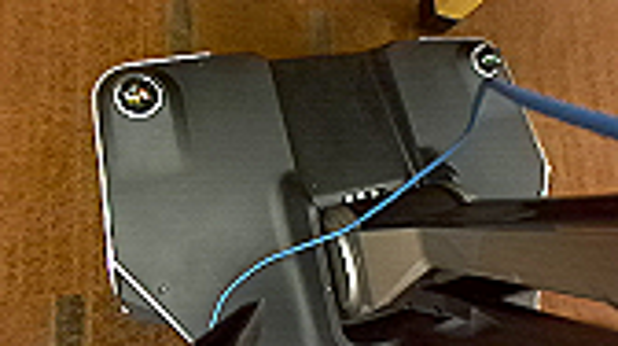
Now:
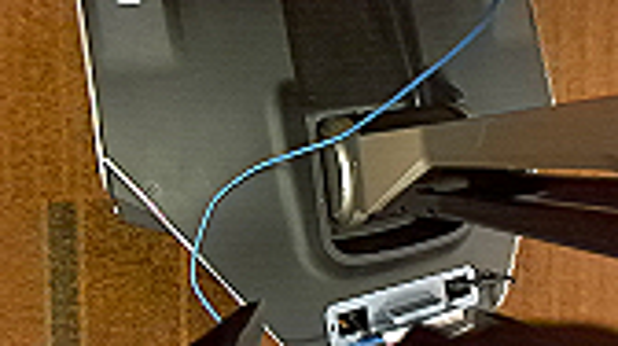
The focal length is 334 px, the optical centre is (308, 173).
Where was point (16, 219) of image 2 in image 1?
[25, 316]
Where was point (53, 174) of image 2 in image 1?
[63, 269]
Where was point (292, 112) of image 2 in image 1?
[295, 201]
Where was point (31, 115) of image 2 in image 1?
[46, 212]
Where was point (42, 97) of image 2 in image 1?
[57, 194]
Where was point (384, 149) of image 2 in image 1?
[384, 245]
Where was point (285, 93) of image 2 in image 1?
[287, 185]
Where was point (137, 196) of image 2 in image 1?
[145, 299]
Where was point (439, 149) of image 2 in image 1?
[438, 251]
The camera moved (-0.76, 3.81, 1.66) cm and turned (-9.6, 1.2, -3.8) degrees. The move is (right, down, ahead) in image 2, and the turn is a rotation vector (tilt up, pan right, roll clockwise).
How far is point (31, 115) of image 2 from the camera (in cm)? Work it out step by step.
Match in image 1: (46, 212)
Lens distortion: small
Without the rotation = (46, 212) rotated by (9.6, -1.2, 3.8) degrees = (35, 138)
Shift in y = 138 - 115 = 23 px
Pixels from centre = 138 - 173 = -35 px
Depth = (focal length × move down - pixels from centre × move ahead) / shift = (334 × 3.81 - (-35) × 1.66) / 23 = (1272.54 - (-58.1)) / 23 = 1330.64 / 23 = 57.9 cm
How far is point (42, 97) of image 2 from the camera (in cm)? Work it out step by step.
Match in image 1: (57, 194)
Lens distortion: small
Without the rotation = (57, 194) rotated by (9.6, -1.2, 3.8) degrees = (45, 120)
Shift in y = 120 - 97 = 23 px
Pixels from centre = 120 - 173 = -53 px
Depth = (focal length × move down - pixels from centre × move ahead) / shift = (334 × 3.81 - (-53) × 1.66) / 23 = (1272.54 - (-87.98)) / 23 = 1360.52 / 23 = 59.2 cm
